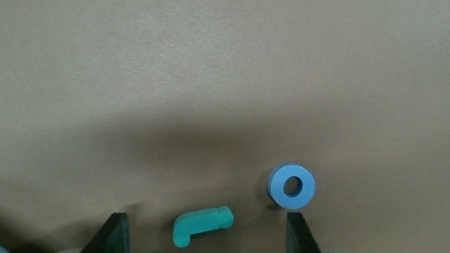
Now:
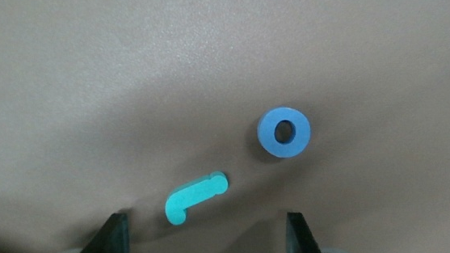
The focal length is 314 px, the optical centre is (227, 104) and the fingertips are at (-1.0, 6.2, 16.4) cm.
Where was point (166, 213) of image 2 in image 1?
[173, 234]
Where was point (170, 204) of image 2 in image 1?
[178, 227]
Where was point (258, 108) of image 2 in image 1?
[272, 160]
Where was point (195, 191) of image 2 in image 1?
[202, 220]
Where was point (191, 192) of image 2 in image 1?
[199, 220]
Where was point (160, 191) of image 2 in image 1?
[170, 212]
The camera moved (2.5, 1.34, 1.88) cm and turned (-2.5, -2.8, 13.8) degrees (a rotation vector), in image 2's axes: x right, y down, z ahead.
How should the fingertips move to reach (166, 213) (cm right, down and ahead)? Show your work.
Same point in image 1: (173, 234)
Lens distortion: small
Without the rotation = (173, 234) rotated by (2.5, 2.8, -13.8) degrees = (219, 225)
Disparity in x = 219 − 166 = 53 px
Pixels from centre = 219 − 227 = -8 px
Depth = (focal length × move right − pixels from centre × move ahead) / disparity = (314 × 2.5 − (-8) × 1.88) / 53 = (785 − (-15.04)) / 53 = 800.04 / 53 = 15.1 cm
Right of the camera = (x − centre x) × depth / focal length = (166 − 227) × 15.1 / 314 = -2.9 cm
Down from the camera = (y − centre y) × depth / focal length = (213 − 104) × 15.1 / 314 = 5.2 cm
From the fingertips = (right, down, depth) − fingertips = (-2.9, 5.2, 15.1) − (-1.0, 6.2, 16.4) = (-1.9, -1.0, -1.3) cm
Between the fingers? maybe
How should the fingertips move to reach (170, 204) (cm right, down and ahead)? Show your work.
Same point in image 1: (178, 227)
Lens distortion: small
Without the rotation = (178, 227) rotated by (2.5, 2.8, -13.8) degrees = (223, 217)
Disparity in x = 223 − 170 = 53 px
Pixels from centre = 223 − 227 = -4 px
Depth = (focal length × move right − pixels from centre × move ahead) / disparity = (314 × 2.5 − (-4) × 1.88) / 53 = (785 − (-7.52)) / 53 = 792.52 / 53 = 15.0 cm
Right of the camera = (x − centre x) × depth / focal length = (170 − 227) × 15.0 / 314 = -2.7 cm
Down from the camera = (y − centre y) × depth / focal length = (204 − 104) × 15.0 / 314 = 4.8 cm
From the fingertips = (right, down, depth) − fingertips = (-2.7, 4.8, 15.0) − (-1.0, 6.2, 16.4) = (-1.7, -1.4, -1.4) cm
Between the fingers? maybe
